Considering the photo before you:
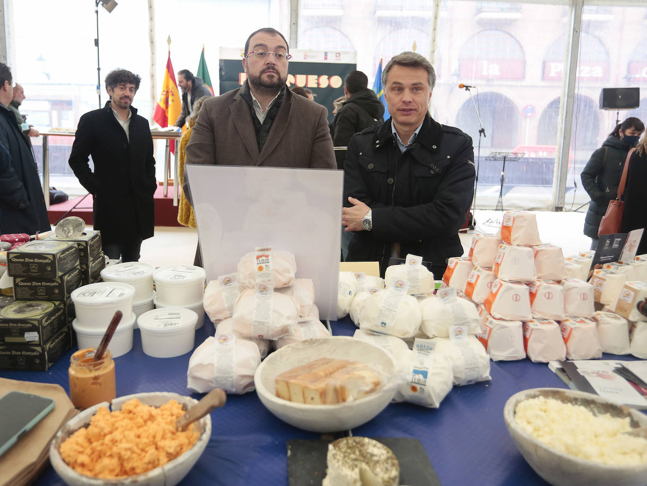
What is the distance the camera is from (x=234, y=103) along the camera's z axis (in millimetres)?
2263

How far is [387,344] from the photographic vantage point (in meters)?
1.11

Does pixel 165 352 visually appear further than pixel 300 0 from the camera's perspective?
No

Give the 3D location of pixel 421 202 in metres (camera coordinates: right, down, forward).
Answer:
(0.45, -0.18, 2.04)

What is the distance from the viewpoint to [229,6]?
25.4ft

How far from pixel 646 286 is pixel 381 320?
0.83 m

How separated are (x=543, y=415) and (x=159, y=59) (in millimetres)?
8389

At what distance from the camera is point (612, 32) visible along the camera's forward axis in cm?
782

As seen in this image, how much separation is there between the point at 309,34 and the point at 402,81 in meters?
6.68

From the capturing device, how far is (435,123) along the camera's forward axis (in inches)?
80.2

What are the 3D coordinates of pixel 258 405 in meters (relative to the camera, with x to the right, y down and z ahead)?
(-0.14, 0.36, 1.01)

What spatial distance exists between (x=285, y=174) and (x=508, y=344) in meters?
0.76

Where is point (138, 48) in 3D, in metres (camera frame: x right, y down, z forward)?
(-3.11, -3.27, 7.73)

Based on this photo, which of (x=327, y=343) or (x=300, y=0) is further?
(x=300, y=0)

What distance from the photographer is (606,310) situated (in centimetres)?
141

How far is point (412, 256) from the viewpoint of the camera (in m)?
1.36

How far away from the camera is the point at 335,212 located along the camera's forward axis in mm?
1232

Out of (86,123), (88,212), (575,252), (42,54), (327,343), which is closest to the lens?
(327,343)

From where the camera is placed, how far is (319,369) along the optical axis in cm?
91

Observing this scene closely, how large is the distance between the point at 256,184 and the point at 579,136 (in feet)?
28.6

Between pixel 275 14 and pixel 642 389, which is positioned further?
pixel 275 14

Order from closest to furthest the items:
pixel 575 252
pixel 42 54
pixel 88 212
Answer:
1. pixel 575 252
2. pixel 88 212
3. pixel 42 54

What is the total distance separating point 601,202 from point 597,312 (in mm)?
3443
